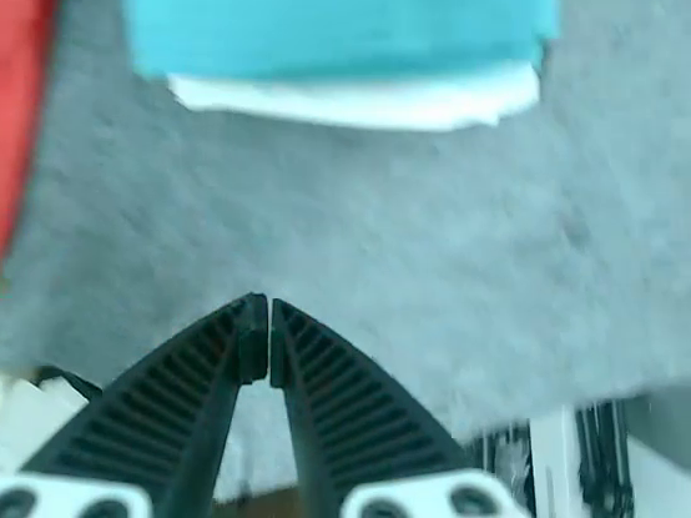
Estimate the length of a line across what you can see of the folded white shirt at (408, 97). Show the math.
Real size ~ 14.2 cm
Opposite edges: (187, 108), (538, 92)
Size in pixels = sqrt((538 - 187)**2 + (108 - 92)**2) = 351 px
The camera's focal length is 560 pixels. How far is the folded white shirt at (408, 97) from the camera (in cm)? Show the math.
Distance from the camera = focal length * real size / size in pixels = 560 * 14.2 / 351 = 22.7 cm
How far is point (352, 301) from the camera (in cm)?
27.5
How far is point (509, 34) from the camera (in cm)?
19.0
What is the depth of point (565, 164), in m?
0.281
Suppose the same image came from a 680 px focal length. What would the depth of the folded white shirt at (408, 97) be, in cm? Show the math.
Distance from the camera = focal length * real size / size in pixels = 680 * 14.2 / 351 = 27.5 cm
